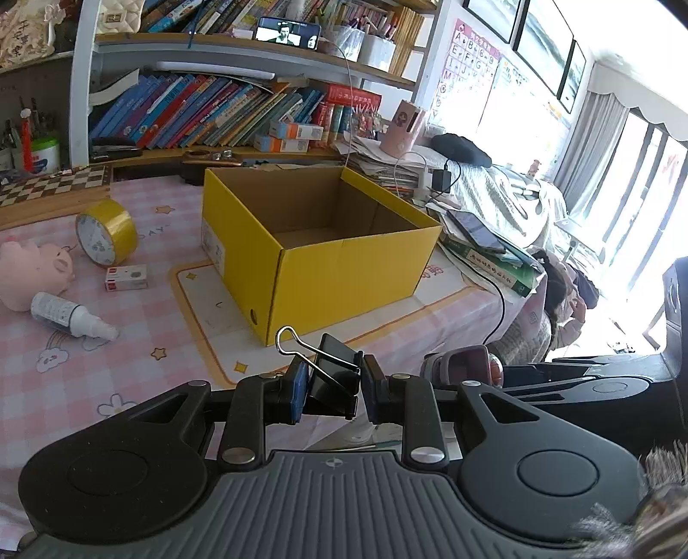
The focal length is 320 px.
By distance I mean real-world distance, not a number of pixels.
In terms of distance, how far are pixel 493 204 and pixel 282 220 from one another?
147.8 cm

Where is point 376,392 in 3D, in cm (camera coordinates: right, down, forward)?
(1.4, 3.5, 10.1)

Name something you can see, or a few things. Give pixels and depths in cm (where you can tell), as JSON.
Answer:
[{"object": "pink pig", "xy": [35, 271]}, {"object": "small carton", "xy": [127, 278], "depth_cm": 32.7}, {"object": "black binder clip", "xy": [333, 374], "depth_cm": 14.0}, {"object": "yellow tape roll", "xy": [108, 232], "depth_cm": 31.1}, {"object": "white bottle", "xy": [73, 320], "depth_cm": 24.1}]

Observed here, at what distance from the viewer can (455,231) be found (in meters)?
0.608

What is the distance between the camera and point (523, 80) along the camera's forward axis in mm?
1528

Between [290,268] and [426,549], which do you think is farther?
[290,268]

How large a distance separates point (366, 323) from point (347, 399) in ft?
0.849

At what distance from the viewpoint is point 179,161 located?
25.58 inches

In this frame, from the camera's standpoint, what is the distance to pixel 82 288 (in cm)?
31.1

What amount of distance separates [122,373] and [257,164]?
665 mm

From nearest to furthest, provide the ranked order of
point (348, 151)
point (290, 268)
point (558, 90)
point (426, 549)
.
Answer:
1. point (426, 549)
2. point (290, 268)
3. point (348, 151)
4. point (558, 90)

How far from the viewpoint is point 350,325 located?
38.2cm

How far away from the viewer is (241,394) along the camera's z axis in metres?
0.087

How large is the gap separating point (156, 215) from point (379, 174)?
541 millimetres

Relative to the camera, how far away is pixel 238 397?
0.085 meters

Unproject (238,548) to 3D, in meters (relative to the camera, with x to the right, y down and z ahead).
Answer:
(-0.015, 0.041, 0.036)

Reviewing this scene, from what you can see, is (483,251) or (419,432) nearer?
(419,432)

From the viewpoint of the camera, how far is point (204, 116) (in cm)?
67.2
